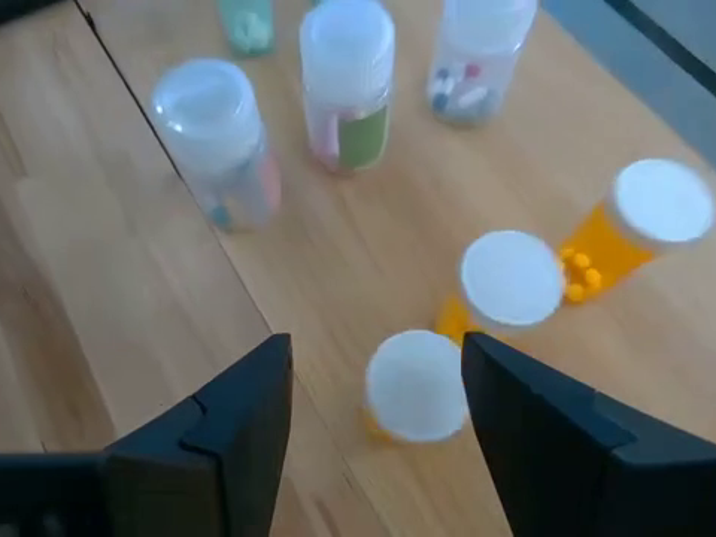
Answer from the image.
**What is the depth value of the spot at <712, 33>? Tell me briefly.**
I'd estimate 1515 millimetres.

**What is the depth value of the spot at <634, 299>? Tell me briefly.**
I'd estimate 185 millimetres.

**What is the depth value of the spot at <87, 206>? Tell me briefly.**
I'd estimate 359 millimetres.

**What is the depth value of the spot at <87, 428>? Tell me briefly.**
I'd estimate 299 millimetres.

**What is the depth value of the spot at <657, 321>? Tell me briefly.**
I'd estimate 182 millimetres.

